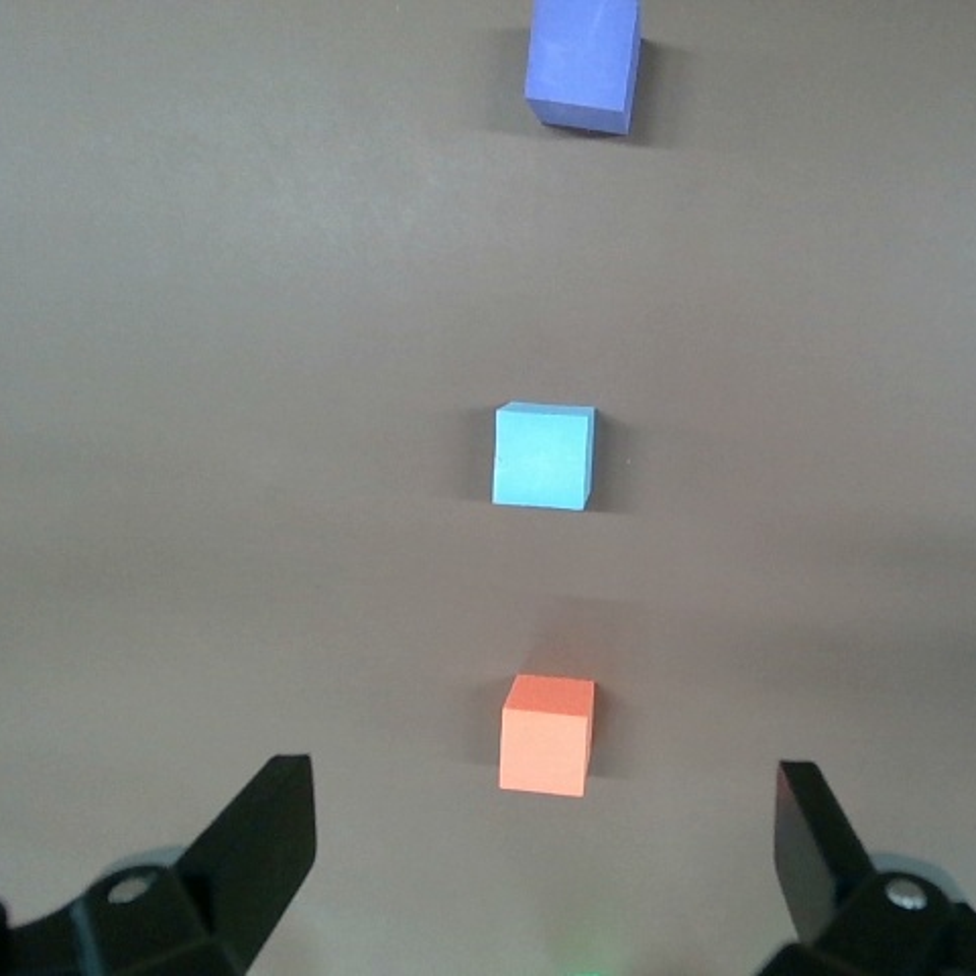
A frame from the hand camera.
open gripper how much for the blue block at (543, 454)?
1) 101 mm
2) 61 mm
2
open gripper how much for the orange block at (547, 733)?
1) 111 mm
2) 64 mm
2
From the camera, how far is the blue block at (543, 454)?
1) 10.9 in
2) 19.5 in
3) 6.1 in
2
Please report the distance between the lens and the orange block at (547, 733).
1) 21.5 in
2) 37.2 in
1
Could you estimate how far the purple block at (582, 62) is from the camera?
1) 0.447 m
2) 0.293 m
1
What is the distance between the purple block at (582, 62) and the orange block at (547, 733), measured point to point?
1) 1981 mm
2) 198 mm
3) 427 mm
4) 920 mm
3
